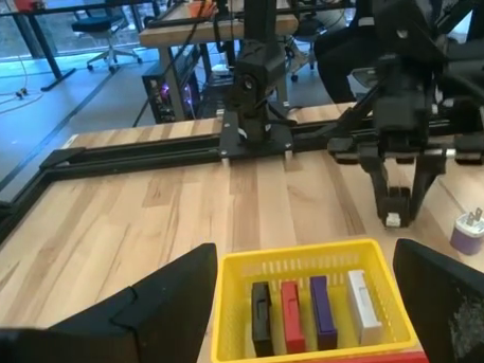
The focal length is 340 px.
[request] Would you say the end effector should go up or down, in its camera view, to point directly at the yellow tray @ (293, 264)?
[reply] down
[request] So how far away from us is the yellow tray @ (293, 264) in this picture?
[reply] 343mm
